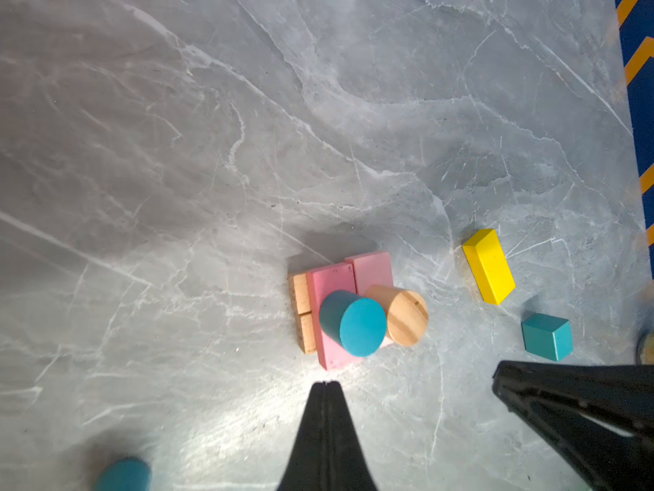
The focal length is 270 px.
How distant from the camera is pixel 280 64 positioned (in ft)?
0.63

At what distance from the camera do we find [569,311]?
1.078ft

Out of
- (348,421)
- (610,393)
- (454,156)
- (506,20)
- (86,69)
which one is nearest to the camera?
(348,421)

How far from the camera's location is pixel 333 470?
0.06 m

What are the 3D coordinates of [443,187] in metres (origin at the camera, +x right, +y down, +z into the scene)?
(0.107, -0.050, 0.252)

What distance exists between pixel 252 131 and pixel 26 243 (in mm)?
134

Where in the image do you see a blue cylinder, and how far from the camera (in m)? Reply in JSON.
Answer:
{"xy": [353, 323], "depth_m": 0.148}

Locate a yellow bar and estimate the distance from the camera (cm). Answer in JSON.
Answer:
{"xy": [489, 265], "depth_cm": 25.3}

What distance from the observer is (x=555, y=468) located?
0.32 meters

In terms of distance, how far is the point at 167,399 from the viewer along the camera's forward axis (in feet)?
0.55

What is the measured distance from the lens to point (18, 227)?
0.462 ft

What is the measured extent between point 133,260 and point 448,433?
0.29 metres

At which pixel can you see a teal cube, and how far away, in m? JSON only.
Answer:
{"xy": [547, 336], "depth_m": 0.273}

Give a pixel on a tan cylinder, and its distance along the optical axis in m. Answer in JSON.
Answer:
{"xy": [405, 315], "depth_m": 0.162}

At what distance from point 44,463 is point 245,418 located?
0.10 m

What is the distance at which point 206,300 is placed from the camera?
0.17 m

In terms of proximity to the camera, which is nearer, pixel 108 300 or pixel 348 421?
pixel 348 421

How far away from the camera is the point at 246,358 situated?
0.607 ft

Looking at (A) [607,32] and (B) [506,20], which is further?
(A) [607,32]

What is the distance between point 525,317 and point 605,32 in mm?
371

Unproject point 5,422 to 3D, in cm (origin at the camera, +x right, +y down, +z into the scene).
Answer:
(-16.3, 8.4, 14.0)
